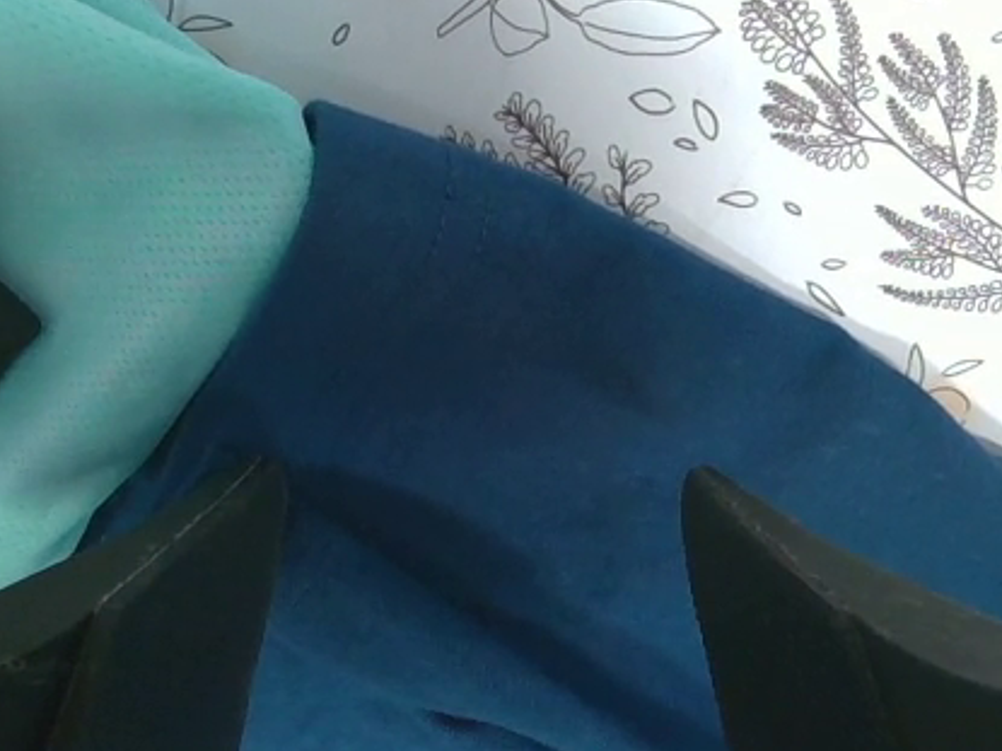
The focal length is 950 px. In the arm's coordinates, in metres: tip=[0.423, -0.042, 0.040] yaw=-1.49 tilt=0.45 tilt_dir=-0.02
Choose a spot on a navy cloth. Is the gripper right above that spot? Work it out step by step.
Navy cloth: at (488, 373)
Where the gripper would land: (472, 448)
Gap right in the picture ≈ 0.003 m
Gap up in the picture ≈ 0.014 m
Picture right, in the arm's axes = (cos(yaw), sin(yaw)) = (cos(-1.49), sin(-1.49)) = (0.081, -0.997)
Picture up, in the arm's axes = (-sin(yaw), cos(yaw)) = (0.997, 0.081)
Move = gap right * picture right + gap up * picture up = 0.003 * (0.081, -0.997) + 0.014 * (0.997, 0.081) = (0.014, -0.002) m
Target = tip + move = (0.423, -0.042) + (0.014, -0.002) = (0.437, -0.044) m
Length of the move = sqrt(0.014^2 + (-0.002)^2) = 0.014 m
Lined up (within 0.02 m)? 0.014 < 0.02, so yes
